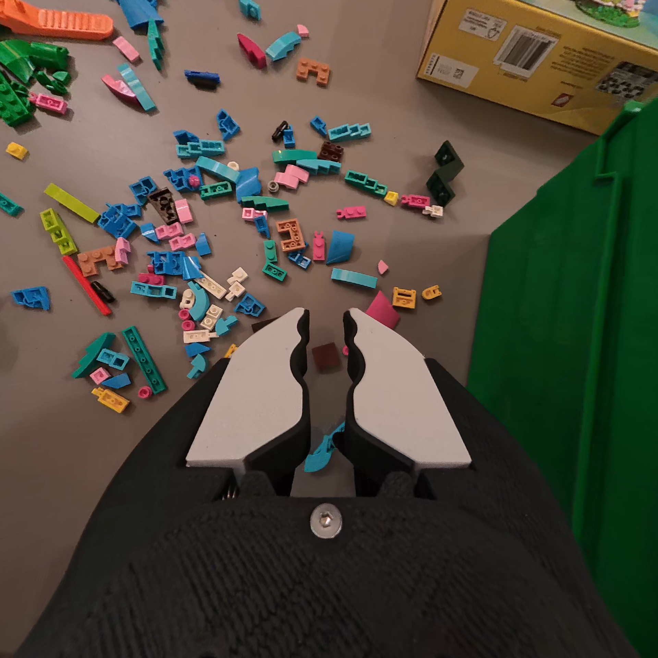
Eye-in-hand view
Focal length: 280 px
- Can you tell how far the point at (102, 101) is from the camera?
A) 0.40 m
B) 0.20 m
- B
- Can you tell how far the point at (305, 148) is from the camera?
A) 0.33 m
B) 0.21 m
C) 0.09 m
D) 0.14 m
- B
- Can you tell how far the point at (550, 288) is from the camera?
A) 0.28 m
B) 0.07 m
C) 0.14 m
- C
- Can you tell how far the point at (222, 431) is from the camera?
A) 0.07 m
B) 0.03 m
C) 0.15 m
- A
